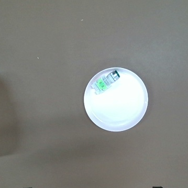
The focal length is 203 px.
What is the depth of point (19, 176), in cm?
65.8
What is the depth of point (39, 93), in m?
0.611
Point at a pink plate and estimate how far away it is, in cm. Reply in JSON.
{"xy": [118, 110], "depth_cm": 60.5}
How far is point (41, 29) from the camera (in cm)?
58.2
